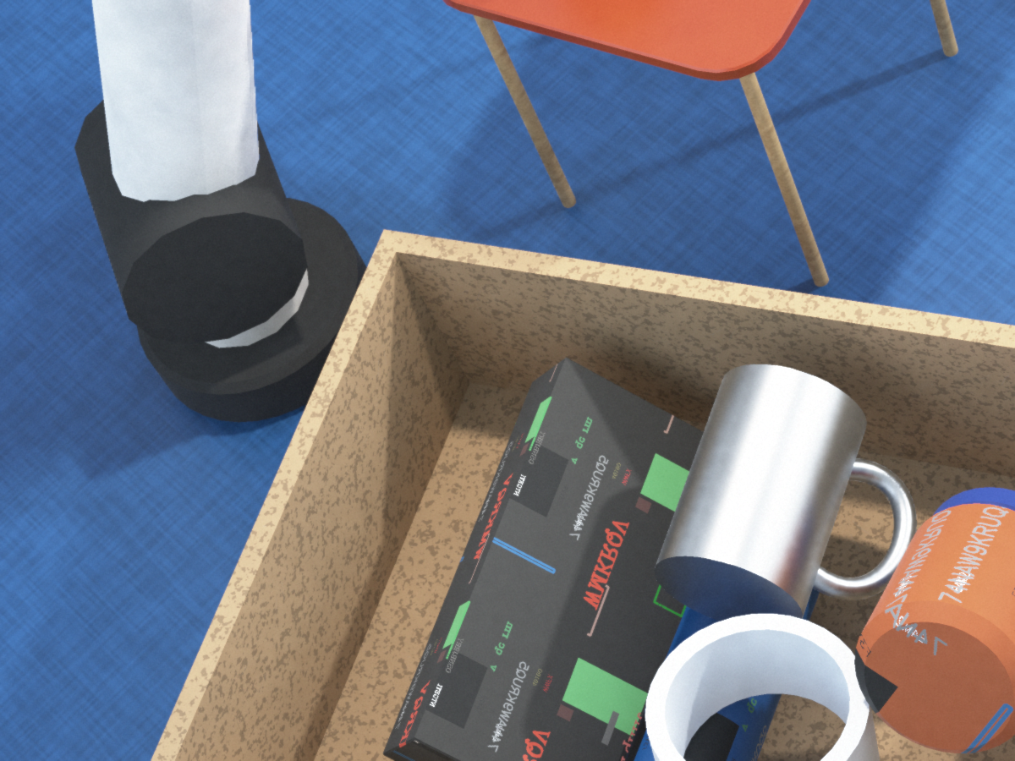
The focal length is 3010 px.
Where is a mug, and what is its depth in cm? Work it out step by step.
Position in the image: (774, 499)
Opposite edges: (762, 613), (842, 392)
Span in pixels = √((842 - 762)² + (613 - 392)²) = 235 px
True span ≈ 10.1 cm
Depth = focal length × true span / span in pixels = 3010 × 10.1 / 235 = 129.4 cm
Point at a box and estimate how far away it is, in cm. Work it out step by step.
Position in the image: (556, 586)
Opposite edges: (463, 552), (673, 637)
Span in pixels = √((673 - 463)² + (637 - 552)²) = 227 px
True span ≈ 10.2 cm
Depth = focal length × true span / span in pixels = 3010 × 10.2 / 227 = 135.3 cm
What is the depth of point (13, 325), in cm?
160.2
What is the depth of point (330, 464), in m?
1.373
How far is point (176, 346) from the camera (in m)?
1.517
